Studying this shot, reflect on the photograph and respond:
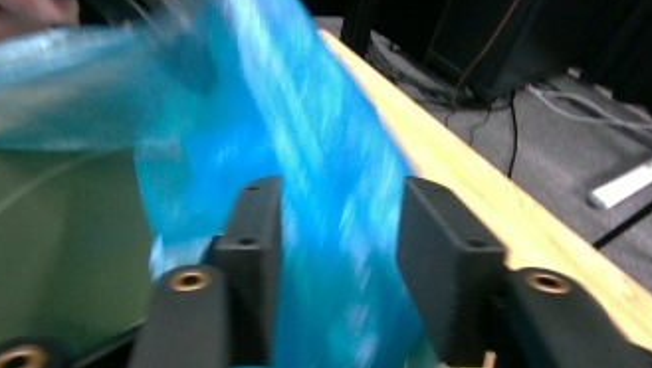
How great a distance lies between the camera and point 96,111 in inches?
6.72

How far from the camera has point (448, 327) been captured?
7.8 centimetres

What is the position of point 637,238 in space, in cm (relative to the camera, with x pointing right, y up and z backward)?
(97.6, -17.3, -140.7)

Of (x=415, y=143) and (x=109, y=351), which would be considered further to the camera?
(x=415, y=143)

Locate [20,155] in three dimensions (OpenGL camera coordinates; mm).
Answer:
(-139, 13, -187)

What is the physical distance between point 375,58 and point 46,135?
5.699ft

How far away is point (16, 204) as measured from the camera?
190 millimetres

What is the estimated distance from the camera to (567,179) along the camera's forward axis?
1.556 metres

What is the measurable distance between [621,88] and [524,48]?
670 mm

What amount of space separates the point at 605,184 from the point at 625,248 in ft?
0.790

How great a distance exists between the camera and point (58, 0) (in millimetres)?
167

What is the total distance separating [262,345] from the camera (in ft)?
0.250

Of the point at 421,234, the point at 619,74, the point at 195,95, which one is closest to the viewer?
the point at 421,234

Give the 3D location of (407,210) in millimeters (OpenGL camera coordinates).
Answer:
(18, -6, -98)

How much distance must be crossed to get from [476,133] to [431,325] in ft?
5.469

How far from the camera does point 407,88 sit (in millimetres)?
1748

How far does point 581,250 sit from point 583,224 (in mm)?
1080

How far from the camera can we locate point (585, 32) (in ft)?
6.001

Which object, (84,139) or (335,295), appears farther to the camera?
(84,139)

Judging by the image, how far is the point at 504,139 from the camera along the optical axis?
1.651m

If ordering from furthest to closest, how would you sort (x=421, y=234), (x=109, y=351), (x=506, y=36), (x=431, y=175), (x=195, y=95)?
1. (x=506, y=36)
2. (x=431, y=175)
3. (x=195, y=95)
4. (x=421, y=234)
5. (x=109, y=351)

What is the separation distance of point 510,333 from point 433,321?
0.019 m

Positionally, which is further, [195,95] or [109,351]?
[195,95]
